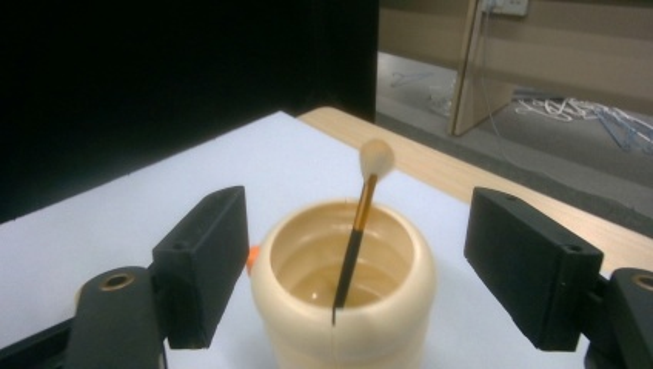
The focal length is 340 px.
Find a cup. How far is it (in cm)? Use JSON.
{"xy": [375, 335], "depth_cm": 15.1}
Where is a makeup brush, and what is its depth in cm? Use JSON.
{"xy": [378, 157], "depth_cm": 19.9}
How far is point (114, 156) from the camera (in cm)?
42.9
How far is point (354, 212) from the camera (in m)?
0.215
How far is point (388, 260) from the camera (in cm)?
21.3
